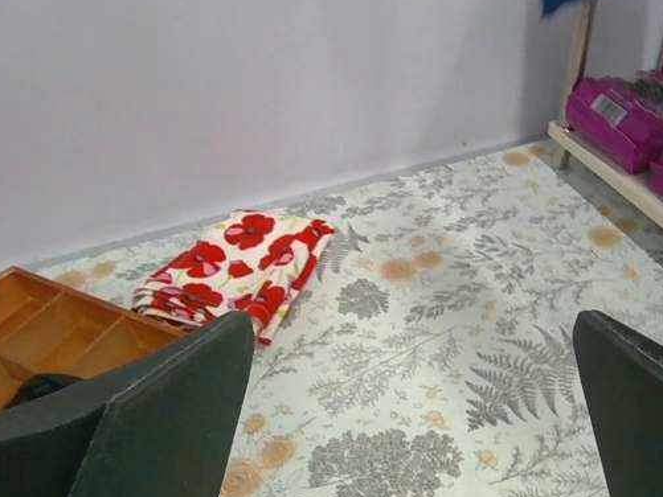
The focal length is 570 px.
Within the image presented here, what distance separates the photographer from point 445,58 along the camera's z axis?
30.00 inches

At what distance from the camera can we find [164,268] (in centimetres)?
66.3

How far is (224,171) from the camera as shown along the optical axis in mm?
778

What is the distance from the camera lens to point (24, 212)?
73.7 centimetres

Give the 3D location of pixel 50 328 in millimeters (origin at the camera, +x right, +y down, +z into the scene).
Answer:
(-280, 81, 629)

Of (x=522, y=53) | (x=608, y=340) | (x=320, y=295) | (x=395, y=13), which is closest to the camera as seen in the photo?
(x=608, y=340)

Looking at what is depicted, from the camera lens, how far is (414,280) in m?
0.650

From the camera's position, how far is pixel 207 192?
78.9cm

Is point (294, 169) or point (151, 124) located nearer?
point (151, 124)

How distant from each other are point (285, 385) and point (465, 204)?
346mm

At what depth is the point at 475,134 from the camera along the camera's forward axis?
854mm

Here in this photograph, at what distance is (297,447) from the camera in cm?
51.2

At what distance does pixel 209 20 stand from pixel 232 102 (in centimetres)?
10.0

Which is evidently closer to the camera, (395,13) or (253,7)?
(253,7)

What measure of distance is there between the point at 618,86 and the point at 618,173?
11.3cm

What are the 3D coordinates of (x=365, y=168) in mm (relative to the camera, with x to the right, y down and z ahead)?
(53, -117, 838)

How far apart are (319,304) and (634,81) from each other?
48.8 centimetres

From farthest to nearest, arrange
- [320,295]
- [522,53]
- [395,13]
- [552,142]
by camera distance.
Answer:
1. [552,142]
2. [522,53]
3. [395,13]
4. [320,295]

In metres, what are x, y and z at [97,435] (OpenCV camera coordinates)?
(-0.031, 0.025, 0.083)

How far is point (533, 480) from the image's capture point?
0.455 metres

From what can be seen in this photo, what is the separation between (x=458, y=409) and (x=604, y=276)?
24.8 centimetres

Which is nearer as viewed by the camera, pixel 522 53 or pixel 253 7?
pixel 253 7

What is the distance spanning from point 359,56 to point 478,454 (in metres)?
0.499
